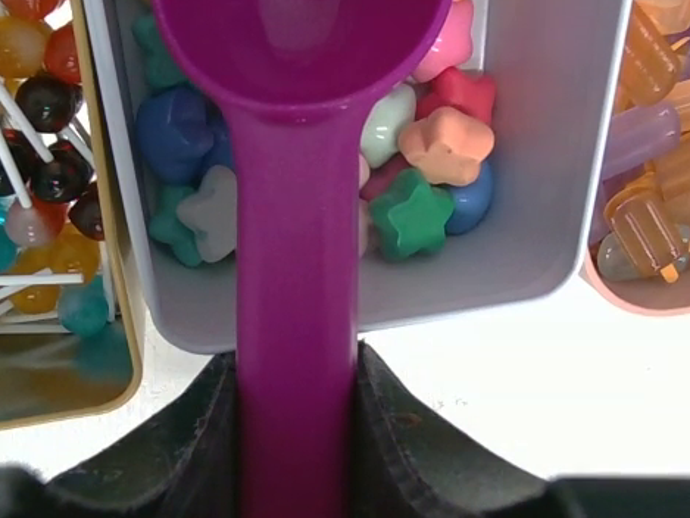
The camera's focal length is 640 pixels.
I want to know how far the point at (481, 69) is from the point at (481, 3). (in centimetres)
Roughly 1.7cm in a straight line.

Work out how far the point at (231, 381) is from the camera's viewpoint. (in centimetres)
11.5cm or so.

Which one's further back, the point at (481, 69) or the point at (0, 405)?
I think the point at (481, 69).

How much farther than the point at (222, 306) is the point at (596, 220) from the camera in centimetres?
3.3cm, approximately.

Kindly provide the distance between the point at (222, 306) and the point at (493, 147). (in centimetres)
The distance is about 8.4cm.

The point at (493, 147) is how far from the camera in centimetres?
The camera is 17.5cm from the point at (493, 147).

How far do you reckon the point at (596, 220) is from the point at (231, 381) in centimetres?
Straight line: 11.9cm.

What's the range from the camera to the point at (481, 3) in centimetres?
Roughly 16.9cm.

